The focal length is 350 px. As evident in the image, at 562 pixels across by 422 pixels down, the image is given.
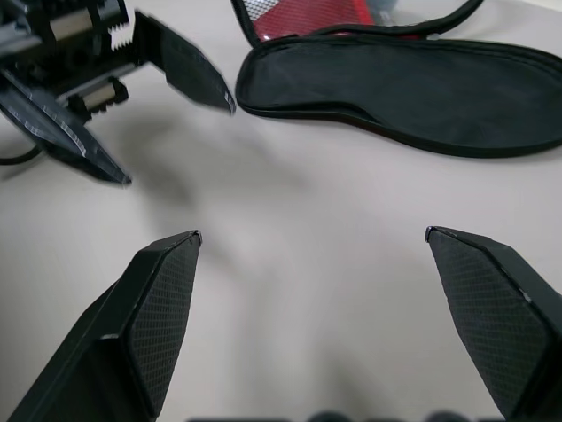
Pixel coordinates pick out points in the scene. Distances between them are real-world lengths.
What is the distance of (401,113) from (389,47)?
0.363ft

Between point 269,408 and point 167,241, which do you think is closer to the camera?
point 167,241

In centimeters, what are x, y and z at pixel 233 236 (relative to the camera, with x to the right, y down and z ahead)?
(-2.8, 1.5, 20.8)

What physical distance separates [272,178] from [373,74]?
0.146 m

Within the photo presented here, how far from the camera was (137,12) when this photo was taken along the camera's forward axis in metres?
0.184

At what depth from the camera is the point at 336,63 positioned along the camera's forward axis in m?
0.322

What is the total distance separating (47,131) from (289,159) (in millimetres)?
152

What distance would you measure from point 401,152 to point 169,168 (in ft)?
0.541

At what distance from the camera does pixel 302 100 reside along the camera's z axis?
28.1 cm

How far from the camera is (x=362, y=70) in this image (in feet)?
1.019

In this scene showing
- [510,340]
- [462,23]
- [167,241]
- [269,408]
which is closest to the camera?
[510,340]

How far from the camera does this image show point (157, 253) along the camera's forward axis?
0.078m

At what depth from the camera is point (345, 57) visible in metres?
0.327

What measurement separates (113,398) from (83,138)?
11.8cm

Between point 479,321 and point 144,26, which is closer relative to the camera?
point 479,321

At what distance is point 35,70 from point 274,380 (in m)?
0.180

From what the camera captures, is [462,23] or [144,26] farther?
[462,23]

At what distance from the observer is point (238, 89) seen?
0.304 m

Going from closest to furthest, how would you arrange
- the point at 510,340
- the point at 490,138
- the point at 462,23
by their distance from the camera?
the point at 510,340 < the point at 490,138 < the point at 462,23

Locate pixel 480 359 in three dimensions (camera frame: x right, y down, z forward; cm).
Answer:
(4.5, 3.3, 7.9)

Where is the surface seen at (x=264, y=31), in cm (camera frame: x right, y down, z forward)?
(-1.7, -18.8, 36.5)

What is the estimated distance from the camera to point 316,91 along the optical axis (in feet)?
0.948

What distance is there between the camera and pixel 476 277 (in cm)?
8.0
